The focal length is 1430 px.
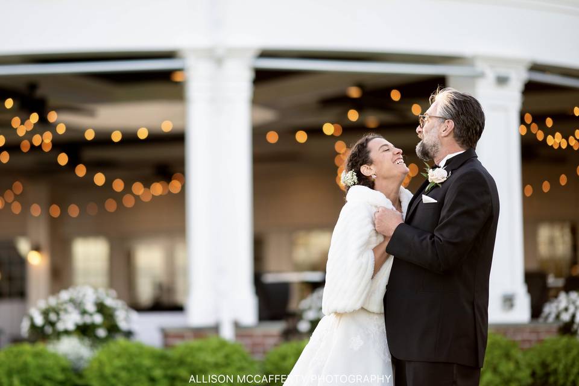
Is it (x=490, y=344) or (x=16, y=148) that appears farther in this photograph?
(x=16, y=148)

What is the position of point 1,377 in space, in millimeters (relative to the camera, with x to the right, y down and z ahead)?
(-2539, 1630, 12650)

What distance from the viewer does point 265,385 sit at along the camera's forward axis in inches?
479

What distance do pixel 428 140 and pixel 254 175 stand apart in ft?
84.1

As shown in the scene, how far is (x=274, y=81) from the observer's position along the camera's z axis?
846 inches

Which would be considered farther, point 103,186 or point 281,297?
point 103,186

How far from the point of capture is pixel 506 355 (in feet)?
41.7

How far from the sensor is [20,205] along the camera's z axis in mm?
32927

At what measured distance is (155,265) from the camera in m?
34.1

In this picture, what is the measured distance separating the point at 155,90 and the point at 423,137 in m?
15.7

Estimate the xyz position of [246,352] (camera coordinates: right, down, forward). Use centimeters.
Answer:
(-38, 139, 1252)

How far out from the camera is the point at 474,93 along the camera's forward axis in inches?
609

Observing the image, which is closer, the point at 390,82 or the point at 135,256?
the point at 390,82

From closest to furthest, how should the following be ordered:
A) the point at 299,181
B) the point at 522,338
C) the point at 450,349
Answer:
the point at 450,349, the point at 522,338, the point at 299,181

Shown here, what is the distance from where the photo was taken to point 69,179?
110ft

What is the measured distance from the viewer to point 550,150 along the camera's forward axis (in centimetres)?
2830

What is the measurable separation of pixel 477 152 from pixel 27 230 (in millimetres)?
19204

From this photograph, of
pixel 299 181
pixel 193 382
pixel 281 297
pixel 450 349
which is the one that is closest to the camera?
pixel 450 349

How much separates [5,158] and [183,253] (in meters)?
5.76

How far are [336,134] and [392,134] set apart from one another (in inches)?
42.2

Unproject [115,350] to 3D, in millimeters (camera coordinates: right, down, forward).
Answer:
(-1554, 1409, 12813)

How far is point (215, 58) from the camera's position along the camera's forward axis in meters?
14.6

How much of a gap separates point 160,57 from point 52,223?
1854 centimetres
